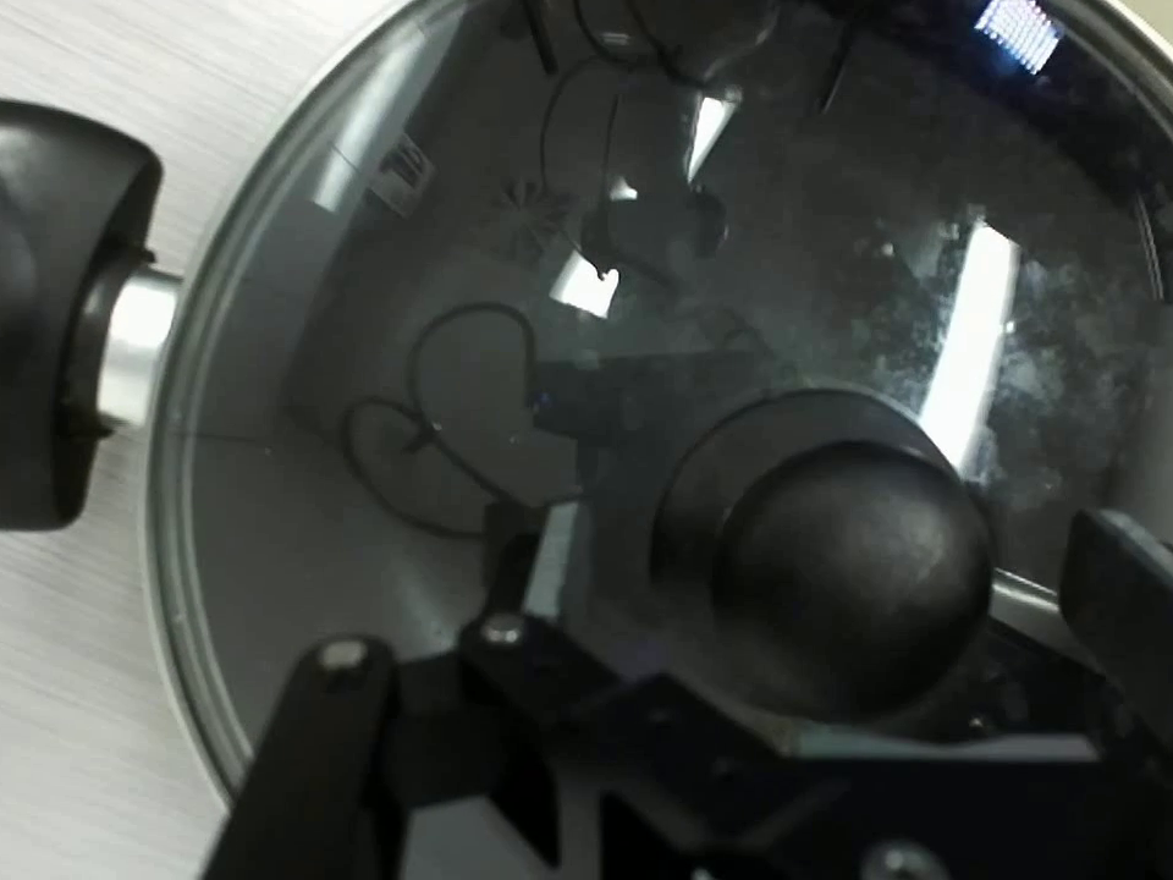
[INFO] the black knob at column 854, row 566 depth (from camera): 14.0 centimetres
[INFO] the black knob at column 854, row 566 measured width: 4.5 centimetres
